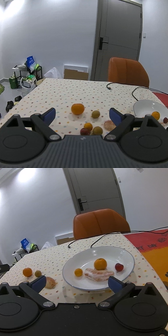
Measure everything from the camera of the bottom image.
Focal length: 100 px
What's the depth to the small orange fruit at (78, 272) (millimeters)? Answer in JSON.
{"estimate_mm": 280}
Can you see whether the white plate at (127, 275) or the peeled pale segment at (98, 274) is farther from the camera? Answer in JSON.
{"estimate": "peeled pale segment"}
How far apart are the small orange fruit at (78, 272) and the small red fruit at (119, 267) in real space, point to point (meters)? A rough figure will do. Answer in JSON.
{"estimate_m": 0.12}
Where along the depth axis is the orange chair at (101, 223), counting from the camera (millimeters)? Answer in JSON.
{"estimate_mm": 743}
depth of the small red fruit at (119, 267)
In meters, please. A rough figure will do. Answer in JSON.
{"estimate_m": 0.24}
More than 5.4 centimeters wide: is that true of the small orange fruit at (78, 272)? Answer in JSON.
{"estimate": false}
